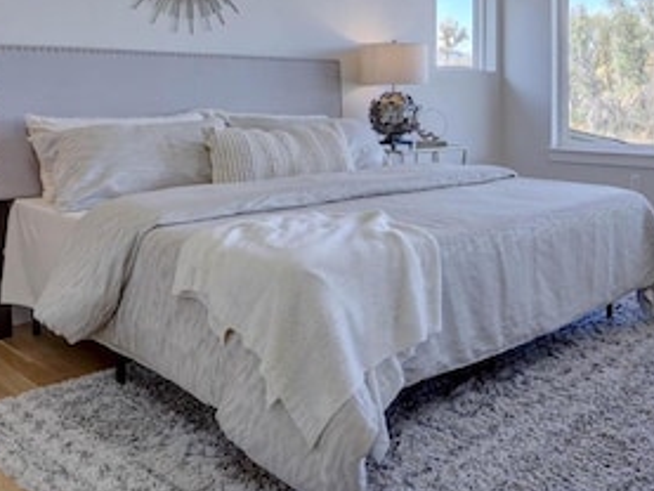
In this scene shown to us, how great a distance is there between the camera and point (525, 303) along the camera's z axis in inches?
105

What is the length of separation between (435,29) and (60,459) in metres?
4.04

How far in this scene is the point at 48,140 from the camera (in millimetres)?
3517

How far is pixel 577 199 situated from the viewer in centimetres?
300

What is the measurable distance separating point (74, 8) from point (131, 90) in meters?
0.48

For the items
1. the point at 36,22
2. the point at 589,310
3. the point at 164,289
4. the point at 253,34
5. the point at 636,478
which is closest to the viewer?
the point at 636,478

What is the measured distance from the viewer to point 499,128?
19.5ft

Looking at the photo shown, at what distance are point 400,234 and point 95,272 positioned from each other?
1.08 meters

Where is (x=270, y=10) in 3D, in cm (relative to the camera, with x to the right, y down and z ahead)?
(-34, -143, 444)

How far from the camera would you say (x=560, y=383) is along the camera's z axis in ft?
8.72

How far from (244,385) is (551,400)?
1071mm

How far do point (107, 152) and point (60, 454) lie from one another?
138 centimetres

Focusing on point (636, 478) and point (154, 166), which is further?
point (154, 166)

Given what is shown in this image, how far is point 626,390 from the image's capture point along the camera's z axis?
101 inches

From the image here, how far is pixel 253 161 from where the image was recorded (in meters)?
3.44

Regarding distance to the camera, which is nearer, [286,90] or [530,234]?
[530,234]

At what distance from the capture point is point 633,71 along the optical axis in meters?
5.04

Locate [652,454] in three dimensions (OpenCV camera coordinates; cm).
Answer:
(95, 61, 212)

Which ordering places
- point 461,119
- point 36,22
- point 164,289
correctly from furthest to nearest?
point 461,119
point 36,22
point 164,289

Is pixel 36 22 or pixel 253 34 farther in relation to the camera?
pixel 253 34

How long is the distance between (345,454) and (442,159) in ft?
11.2

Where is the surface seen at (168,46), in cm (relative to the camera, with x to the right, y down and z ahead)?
(-84, -110, 409)

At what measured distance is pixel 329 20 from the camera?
472 centimetres
